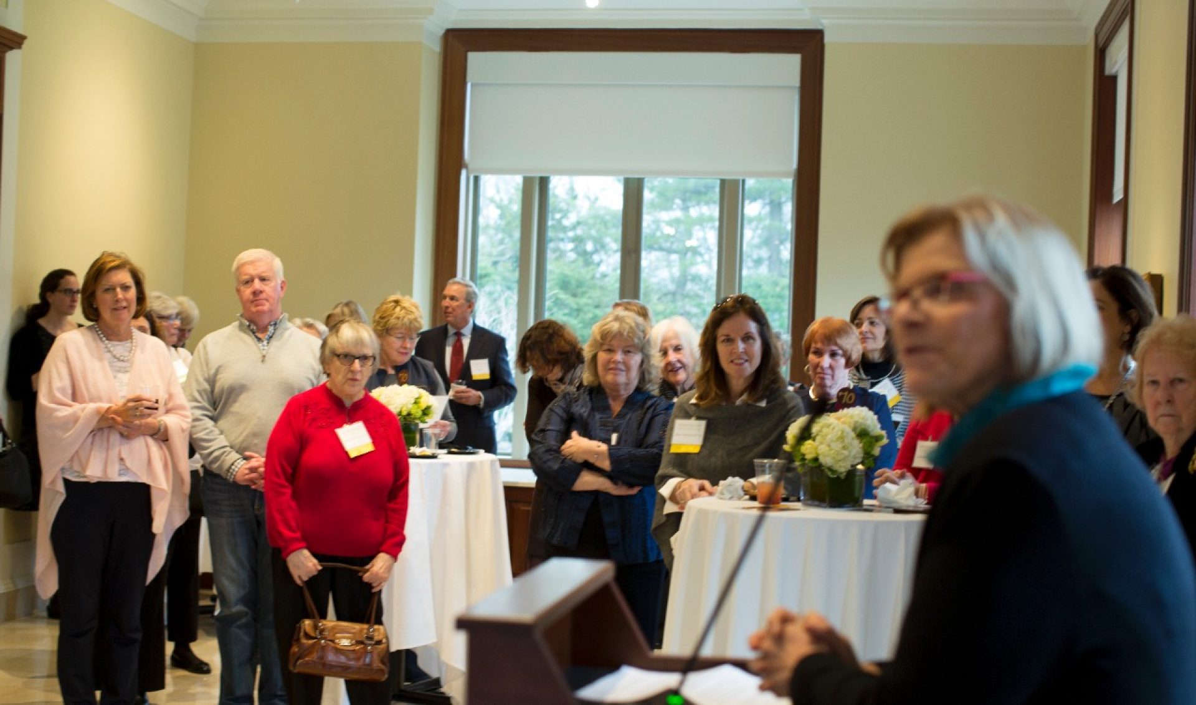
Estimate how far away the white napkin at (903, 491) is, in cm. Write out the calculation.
Opposite edges: (877, 500), (925, 500)
True span ≈ 14.0 cm
Apparent span = 925 − 877 = 48 px
Focal length ≈ 1200 px
Distance = focal length × true span ÷ apparent span = 1200 × 14.0 ÷ 48 = 350.0 cm
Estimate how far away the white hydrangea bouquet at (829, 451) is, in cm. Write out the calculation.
Opposite edges: (785, 443), (886, 443)
True span ≈ 29.8 cm
Apparent span = 886 − 785 = 101 px
Distance = focal length × true span ÷ apparent span = 1200 × 29.8 ÷ 101 = 354.1 cm
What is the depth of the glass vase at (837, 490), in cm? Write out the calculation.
Opposite edges: (802, 487), (864, 487)
True span ≈ 18.3 cm
Apparent span = 864 − 802 = 62 px
Distance = focal length × true span ÷ apparent span = 1200 × 18.3 ÷ 62 = 354.2 cm
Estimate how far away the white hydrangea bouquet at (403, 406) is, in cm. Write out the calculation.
Opposite edges: (371, 395), (432, 397)
True span ≈ 23.3 cm
Apparent span = √((432 − 371)² + (397 − 395)²) = 61 px
Distance = focal length × true span ÷ apparent span = 1200 × 23.3 ÷ 61 = 458.4 cm
